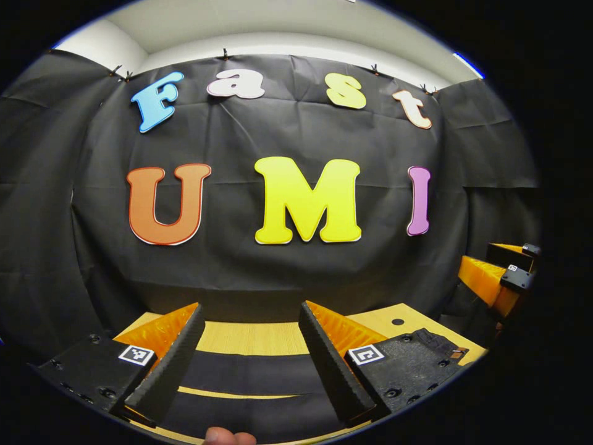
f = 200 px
> does the spot at (173, 208) exceed 100 cm in distance from the camera
no
> What is the depth separation between the spot at (189, 266) and the spot at (419, 196), the farther of the two?
18.3 cm
> From the viewpoint of this shot, is the wooden table at pixel (257, 339) under 100 cm away?
yes
> The spot at (227, 207) and the spot at (357, 140): distance?
61.3 cm
> How far does the camera sit from the spot at (93, 248)?
46.5 cm
> Which is closer: the spot at (357, 140), the spot at (227, 207)?
the spot at (227, 207)
> Depth estimate for the spot at (281, 207), please.
65.4 cm
> For the log: distance between the wooden table at pixel (257, 339) and the spot at (173, 208)?
58.6 cm
